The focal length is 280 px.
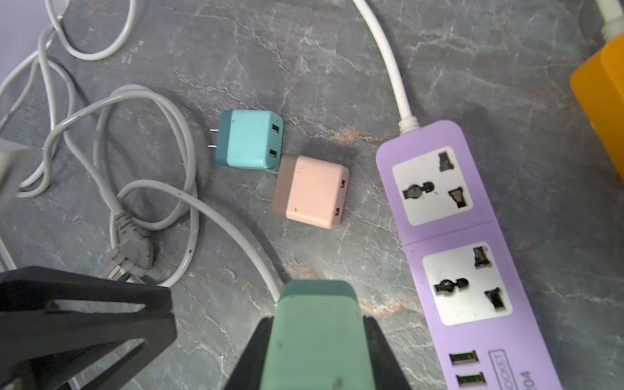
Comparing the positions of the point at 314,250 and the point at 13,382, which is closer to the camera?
the point at 13,382

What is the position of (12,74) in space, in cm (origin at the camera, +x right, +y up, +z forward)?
(-42.4, 16.1, 39.7)

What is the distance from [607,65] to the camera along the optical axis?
0.129 metres

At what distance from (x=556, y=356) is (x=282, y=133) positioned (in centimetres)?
21.4

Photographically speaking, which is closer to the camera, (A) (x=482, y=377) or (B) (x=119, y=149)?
(A) (x=482, y=377)

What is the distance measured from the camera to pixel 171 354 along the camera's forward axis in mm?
264

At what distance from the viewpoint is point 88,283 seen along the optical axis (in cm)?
17.3

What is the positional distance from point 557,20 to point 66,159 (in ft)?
1.566

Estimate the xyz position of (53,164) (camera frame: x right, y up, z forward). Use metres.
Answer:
(-0.317, 0.036, 0.350)

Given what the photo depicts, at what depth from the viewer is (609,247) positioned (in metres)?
0.151

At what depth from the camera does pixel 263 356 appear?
0.078 metres

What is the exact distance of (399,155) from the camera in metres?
0.164

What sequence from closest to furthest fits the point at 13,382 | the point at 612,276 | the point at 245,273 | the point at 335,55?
the point at 13,382 → the point at 612,276 → the point at 335,55 → the point at 245,273

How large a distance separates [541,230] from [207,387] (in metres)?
0.266

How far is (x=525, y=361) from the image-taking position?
0.139 m

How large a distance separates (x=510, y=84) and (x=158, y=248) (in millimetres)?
307

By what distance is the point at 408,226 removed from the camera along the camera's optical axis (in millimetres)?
161
